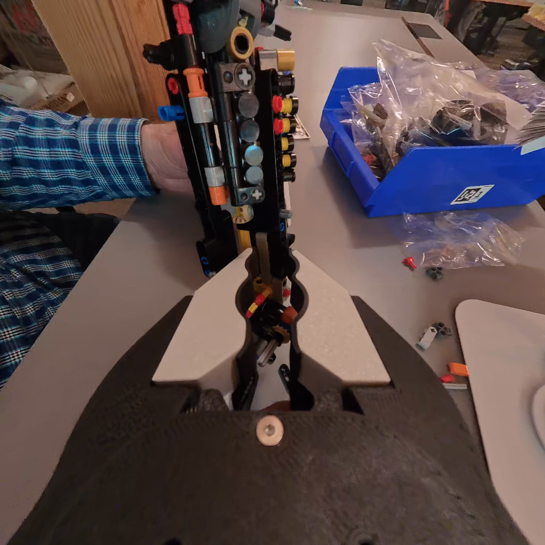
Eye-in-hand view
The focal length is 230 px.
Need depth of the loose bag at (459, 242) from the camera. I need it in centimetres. Approximately 28.2 cm.
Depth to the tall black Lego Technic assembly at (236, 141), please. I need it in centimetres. Approximately 9.8 cm.
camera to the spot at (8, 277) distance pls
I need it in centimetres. Approximately 24.0 cm.
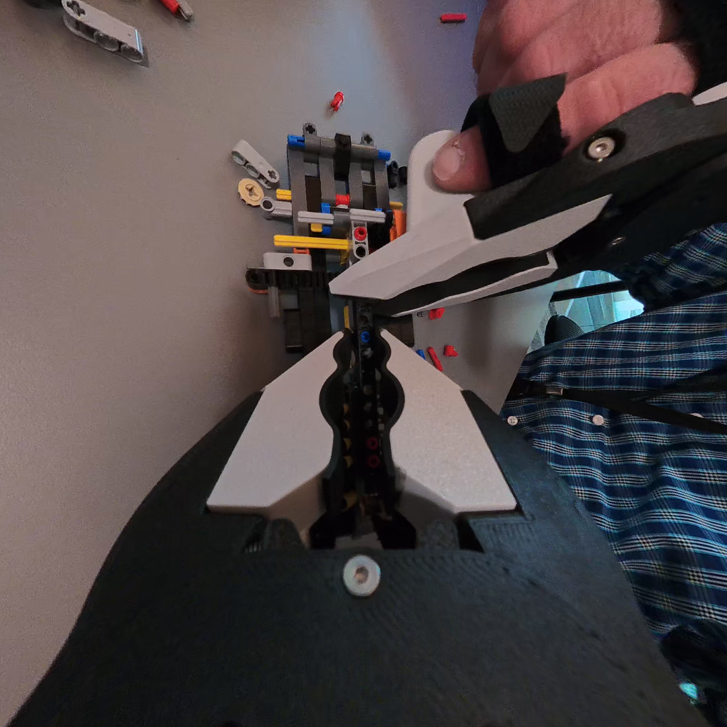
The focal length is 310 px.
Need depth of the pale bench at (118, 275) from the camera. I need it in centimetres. Approximately 12.2 cm.
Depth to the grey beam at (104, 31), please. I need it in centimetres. Approximately 11.4 cm.
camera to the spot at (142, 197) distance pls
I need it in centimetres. Approximately 12.7 cm.
